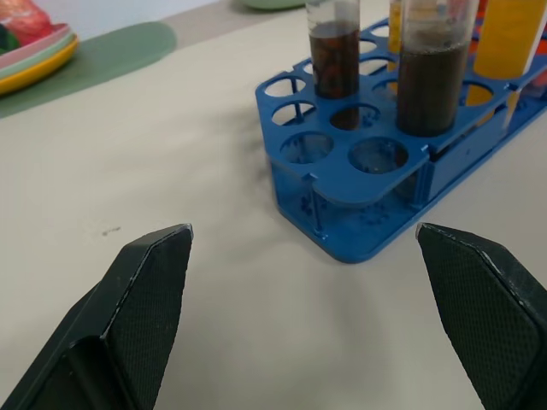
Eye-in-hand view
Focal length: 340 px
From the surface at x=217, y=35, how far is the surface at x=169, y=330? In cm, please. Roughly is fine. 46 cm.
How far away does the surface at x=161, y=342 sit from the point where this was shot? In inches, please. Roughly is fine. 3 in.
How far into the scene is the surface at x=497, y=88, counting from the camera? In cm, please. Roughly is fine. 18 cm.
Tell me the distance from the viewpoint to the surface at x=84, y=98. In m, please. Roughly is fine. 0.39 m.
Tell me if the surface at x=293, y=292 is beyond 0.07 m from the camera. Yep.
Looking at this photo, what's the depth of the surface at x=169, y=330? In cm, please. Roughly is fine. 8 cm.
